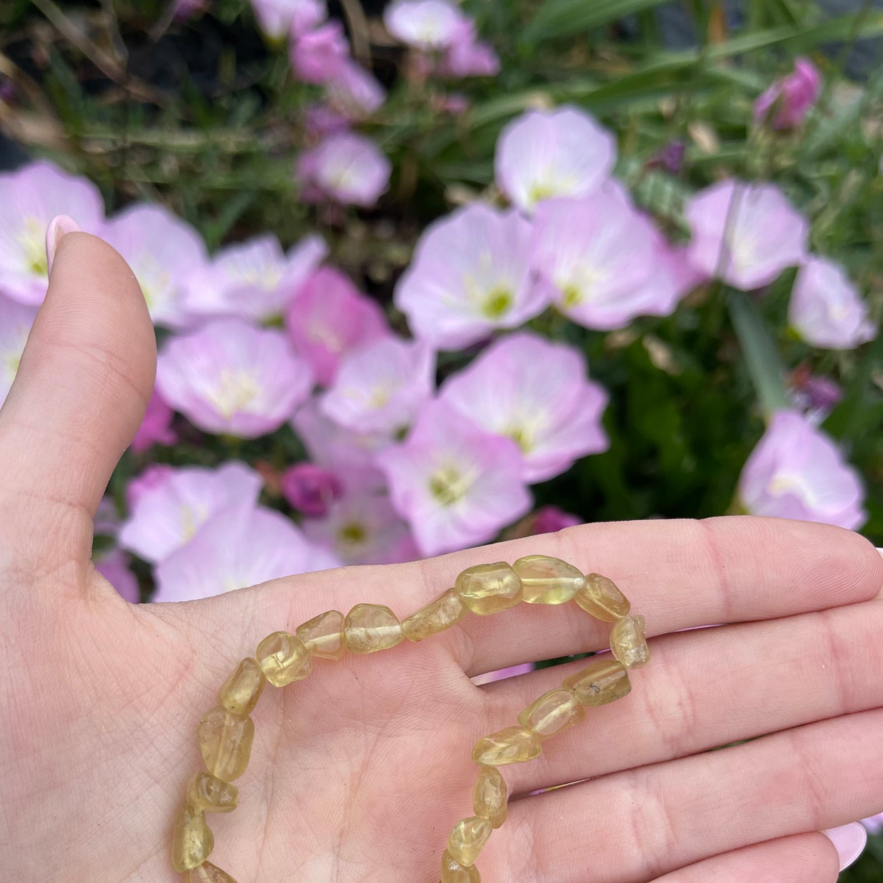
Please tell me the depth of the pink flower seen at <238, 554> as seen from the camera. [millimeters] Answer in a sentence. The distance from the camera to the pink flower seen at <238, 554> is 447 millimetres.
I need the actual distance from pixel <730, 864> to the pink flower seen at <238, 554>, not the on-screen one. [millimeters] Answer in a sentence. The distance separating pixel <730, 864> and the pink flower seen at <238, 554> is roughly 146 millimetres.
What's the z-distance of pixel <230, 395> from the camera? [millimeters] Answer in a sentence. The photo places pixel <230, 395> at a depth of 468 millimetres.
